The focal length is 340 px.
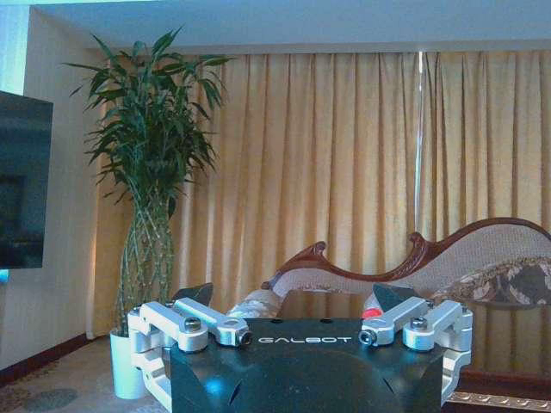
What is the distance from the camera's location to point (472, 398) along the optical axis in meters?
0.41

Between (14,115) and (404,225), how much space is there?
2475 mm

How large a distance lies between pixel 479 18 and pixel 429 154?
87.9 cm

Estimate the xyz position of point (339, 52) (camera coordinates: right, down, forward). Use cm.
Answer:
(47.4, -121.3, 258.3)

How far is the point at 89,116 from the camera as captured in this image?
2.58 metres

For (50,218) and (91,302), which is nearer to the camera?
(50,218)

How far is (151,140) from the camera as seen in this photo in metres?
1.87

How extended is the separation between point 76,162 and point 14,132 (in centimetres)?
69.1

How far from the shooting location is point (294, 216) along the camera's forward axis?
2544mm

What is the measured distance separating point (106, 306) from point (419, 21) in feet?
9.99

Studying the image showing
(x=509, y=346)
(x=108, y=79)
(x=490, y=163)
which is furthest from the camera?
(x=490, y=163)

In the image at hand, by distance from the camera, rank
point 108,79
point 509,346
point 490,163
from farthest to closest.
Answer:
1. point 490,163
2. point 108,79
3. point 509,346

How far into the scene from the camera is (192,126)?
200.4 centimetres

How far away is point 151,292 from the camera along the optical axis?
2091 mm

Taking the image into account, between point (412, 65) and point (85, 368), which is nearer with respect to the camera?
point (85, 368)

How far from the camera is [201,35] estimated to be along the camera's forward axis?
233.1cm

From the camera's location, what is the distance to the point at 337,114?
2557 millimetres

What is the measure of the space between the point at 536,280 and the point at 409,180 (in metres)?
1.06

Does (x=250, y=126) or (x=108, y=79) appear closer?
(x=108, y=79)

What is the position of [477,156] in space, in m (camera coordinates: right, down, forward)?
(1.459, -0.401, 2.458)

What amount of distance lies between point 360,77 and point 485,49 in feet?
3.01

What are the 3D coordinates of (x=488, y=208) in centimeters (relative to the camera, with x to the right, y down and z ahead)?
(152.6, -1.6, 243.3)

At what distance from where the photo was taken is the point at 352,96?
255.4 centimetres
